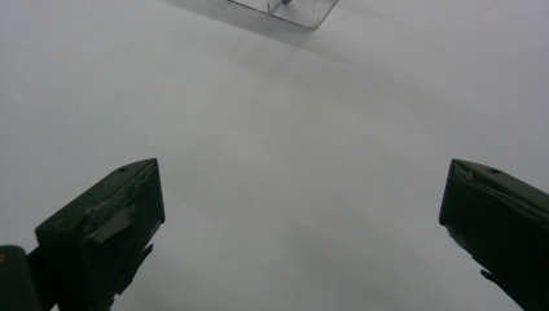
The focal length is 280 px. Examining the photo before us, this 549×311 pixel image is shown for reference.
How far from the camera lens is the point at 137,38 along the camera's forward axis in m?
0.239

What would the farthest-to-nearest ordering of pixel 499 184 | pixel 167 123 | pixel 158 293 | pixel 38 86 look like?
pixel 38 86 > pixel 167 123 > pixel 158 293 > pixel 499 184

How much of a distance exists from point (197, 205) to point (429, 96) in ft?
0.568

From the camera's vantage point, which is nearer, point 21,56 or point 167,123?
point 167,123

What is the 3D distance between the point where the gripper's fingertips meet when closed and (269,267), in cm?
6.9

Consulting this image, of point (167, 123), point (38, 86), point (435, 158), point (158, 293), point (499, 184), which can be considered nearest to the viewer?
point (499, 184)

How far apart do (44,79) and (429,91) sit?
0.967ft

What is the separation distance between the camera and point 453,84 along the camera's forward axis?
200 millimetres

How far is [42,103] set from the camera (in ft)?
0.697

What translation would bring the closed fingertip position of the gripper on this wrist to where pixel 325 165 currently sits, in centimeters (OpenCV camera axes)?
(2.4, 0.0, 6.5)

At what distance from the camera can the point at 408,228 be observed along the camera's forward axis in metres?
0.158

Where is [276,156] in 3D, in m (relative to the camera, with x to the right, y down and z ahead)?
(0.002, 0.001, 0.182)

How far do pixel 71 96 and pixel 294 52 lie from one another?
0.175 meters

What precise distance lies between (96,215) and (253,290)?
109 millimetres

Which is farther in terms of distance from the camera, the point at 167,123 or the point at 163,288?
the point at 167,123

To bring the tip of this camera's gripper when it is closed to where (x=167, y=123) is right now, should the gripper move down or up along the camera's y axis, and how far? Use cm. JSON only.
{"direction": "up", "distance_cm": 2.9}

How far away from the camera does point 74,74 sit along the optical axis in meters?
0.224

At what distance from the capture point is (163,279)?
15.3 cm

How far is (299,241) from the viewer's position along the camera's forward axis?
0.518 feet

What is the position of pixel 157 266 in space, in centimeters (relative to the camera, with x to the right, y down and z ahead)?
(-6.5, 6.2, 15.6)

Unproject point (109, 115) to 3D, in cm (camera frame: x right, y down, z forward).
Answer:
(-12.0, -2.8, 20.4)

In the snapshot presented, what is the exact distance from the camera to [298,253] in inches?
6.11

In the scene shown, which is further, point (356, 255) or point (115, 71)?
point (115, 71)

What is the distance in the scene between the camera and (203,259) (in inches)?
6.16

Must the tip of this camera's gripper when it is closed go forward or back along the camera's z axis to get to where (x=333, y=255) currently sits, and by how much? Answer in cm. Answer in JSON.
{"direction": "forward", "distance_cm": 4.1}

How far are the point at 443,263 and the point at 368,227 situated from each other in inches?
1.64

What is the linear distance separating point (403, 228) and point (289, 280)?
70 mm
